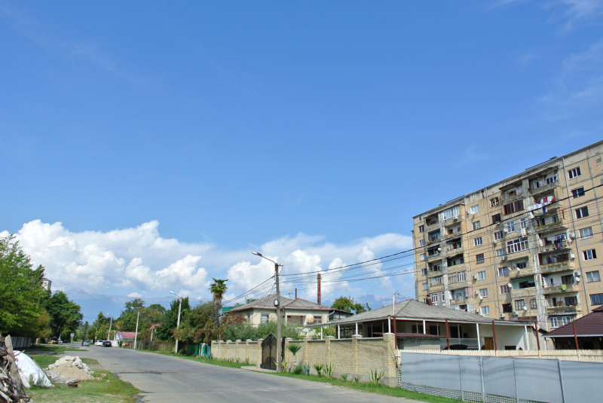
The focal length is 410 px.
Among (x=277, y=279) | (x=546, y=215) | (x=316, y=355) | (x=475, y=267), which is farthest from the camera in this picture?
(x=475, y=267)

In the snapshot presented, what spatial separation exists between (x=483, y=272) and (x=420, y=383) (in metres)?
43.3

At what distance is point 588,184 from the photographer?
44594 mm

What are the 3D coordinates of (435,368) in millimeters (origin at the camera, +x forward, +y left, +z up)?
(17438, -5658, -7077)

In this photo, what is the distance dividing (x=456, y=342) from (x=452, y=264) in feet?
113

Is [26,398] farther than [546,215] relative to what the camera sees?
No

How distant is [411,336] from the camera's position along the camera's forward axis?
843 inches

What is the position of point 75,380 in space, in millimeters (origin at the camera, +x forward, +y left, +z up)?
(18703, 10240, -8103)

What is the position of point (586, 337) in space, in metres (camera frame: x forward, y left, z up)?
(33.06, -22.82, -10.94)

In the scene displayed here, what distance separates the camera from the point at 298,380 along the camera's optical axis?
22.6 meters

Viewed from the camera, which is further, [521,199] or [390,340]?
[521,199]

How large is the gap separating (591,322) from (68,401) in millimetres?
32101

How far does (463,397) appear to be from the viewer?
15.7 m

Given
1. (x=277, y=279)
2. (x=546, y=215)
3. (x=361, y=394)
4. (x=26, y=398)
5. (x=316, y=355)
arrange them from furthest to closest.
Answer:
(x=546, y=215)
(x=277, y=279)
(x=316, y=355)
(x=361, y=394)
(x=26, y=398)

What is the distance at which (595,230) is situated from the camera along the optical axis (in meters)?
43.7

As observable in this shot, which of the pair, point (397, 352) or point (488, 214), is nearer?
point (397, 352)

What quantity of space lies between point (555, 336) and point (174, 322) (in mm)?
50641

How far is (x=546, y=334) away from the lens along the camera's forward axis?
3062cm

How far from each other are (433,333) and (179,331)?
33.1 metres

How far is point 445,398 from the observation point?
53.3ft

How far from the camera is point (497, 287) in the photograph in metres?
54.0

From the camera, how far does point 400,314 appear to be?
25.2 m

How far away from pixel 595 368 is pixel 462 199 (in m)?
53.1
